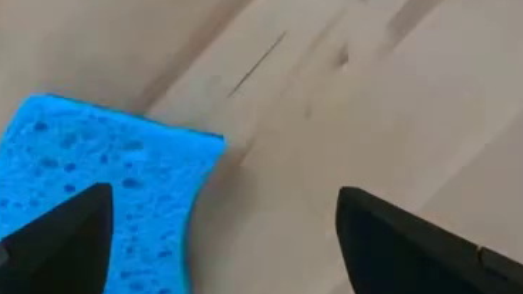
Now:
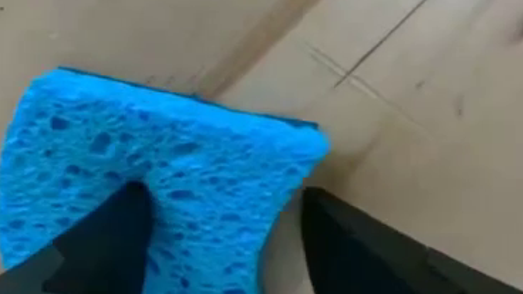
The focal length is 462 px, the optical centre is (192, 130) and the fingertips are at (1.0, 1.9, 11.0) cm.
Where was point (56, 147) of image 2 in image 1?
[36, 143]
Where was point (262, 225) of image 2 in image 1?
[185, 202]
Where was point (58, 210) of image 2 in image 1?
[32, 193]
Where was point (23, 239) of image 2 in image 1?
[7, 214]
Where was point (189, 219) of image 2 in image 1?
[137, 201]
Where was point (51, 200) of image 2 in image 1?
[28, 185]
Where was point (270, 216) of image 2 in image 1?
[190, 196]
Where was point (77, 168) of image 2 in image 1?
[49, 160]
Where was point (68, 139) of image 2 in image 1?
[46, 138]
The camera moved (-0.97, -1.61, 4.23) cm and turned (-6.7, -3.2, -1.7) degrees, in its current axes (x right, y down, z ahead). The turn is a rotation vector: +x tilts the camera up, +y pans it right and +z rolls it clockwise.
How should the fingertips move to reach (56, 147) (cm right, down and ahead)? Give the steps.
In image 1: (36, 143)
Lens distortion: small
Corrected for the turn = (36, 143) rotated by (6.7, 3.2, 1.7) degrees = (64, 85)
Parallax in y = 85 - 147 = -62 px
Pixels from centre = 85 - 130 = -45 px
Depth = (focal length · move down - pixels from centre · move ahead) / parallax = (462 · (-1.61) - (-45) · 4.23) / (-62) = (-743.82 - (-190.35)) / (-62) = -553.47 / (-62) = 8.9 cm
Right of the camera = (x - centre x) · depth / focal length = (56 - 192) · 8.9 / 462 = -2.6 cm
Down from the camera = (y - centre y) · depth / focal length = (147 - 130) · 8.9 / 462 = 0.3 cm
Offset = (right, down, depth) - fingertips = (-2.6, 0.3, 8.9) - (1.0, 1.9, 11.0) = (-3.6, -1.6, -2.1) cm
Would closing now pinch that exact spot? no
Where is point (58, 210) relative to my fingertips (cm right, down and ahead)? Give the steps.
In image 1: (32, 193)
Lens distortion: small
Corrected for the turn = (32, 193) rotated by (6.7, 3.2, 1.7) degrees = (61, 134)
Parallax in y = 134 - 210 = -76 px
Pixels from centre = 134 - 130 = 4 px
Depth = (focal length · move down - pixels from centre · move ahead) / parallax = (462 · (-1.61) - 4 · 4.23) / (-76) = (-743.82 - 16.92) / (-76) = -760.74 / (-76) = 10.0 cm
Right of the camera = (x - centre x) · depth / focal length = (58 - 192) · 10.0 / 462 = -2.9 cm
Down from the camera = (y - centre y) · depth / focal length = (210 - 130) · 10.0 / 462 = 1.7 cm
Offset = (right, down, depth) - fingertips = (-2.9, 1.7, 10.0) - (1.0, 1.9, 11.0) = (-3.9, -0.2, -1.0) cm
Would closing now pinch that exact spot? maybe
